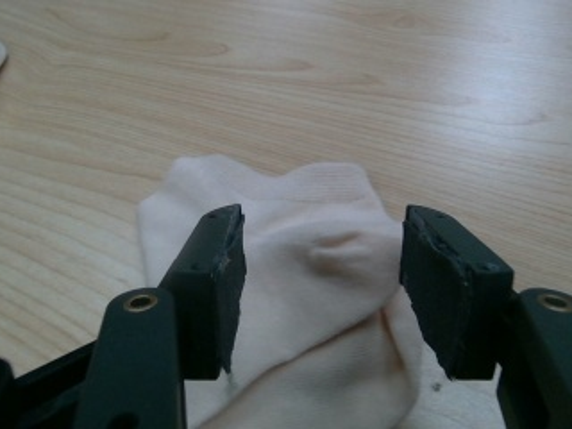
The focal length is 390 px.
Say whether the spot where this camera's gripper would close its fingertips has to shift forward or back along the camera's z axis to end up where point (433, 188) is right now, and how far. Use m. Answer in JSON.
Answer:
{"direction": "forward", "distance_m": 0.047}

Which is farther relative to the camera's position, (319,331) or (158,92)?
(158,92)

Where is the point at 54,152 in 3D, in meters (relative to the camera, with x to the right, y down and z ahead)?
(-0.109, -0.029, 0.184)

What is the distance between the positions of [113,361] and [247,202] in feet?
0.350

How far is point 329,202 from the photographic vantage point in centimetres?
15.6

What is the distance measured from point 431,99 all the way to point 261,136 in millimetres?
86

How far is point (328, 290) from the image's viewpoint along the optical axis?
0.129 m

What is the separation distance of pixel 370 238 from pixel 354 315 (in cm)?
2.7

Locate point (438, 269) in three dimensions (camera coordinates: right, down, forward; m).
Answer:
(0.031, 0.011, 0.078)

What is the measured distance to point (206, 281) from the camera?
7.0cm

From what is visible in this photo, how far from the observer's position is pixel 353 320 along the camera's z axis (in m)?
0.129

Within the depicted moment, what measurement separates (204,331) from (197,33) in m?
0.212

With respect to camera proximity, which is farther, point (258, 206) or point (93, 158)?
point (93, 158)

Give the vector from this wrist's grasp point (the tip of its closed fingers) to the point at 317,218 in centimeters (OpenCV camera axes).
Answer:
(0.1, -0.5, 3.0)

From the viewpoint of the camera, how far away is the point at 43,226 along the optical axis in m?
0.161

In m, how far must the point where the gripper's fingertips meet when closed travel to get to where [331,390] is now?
0.048

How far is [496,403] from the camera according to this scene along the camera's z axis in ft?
0.372

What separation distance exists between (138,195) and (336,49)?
0.441 feet

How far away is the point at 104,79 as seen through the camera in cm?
21.4

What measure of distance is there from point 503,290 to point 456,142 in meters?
0.120

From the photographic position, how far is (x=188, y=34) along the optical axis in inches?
9.20

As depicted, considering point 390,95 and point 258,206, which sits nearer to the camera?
point 258,206

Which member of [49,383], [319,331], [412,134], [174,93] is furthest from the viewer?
[174,93]

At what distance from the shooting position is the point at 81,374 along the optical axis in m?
0.064

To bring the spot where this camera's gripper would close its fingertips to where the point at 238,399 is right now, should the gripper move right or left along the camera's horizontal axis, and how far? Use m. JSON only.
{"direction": "left", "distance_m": 0.025}

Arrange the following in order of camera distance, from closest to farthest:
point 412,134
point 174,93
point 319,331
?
point 319,331 → point 412,134 → point 174,93

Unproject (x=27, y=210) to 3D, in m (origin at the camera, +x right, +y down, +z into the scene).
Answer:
(-0.110, -0.002, 0.166)
